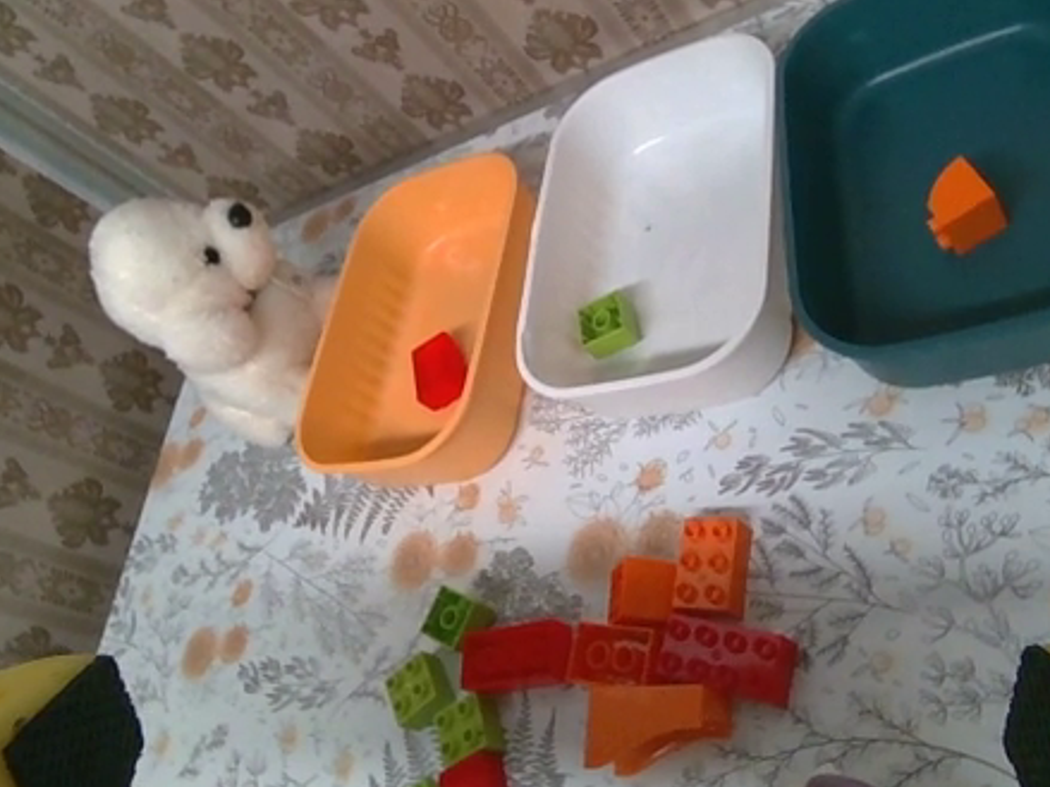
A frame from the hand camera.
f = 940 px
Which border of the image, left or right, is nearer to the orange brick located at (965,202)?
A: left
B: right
B
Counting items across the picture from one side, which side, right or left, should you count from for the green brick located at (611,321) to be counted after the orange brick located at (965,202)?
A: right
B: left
A
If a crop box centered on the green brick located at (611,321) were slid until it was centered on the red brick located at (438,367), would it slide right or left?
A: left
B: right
A
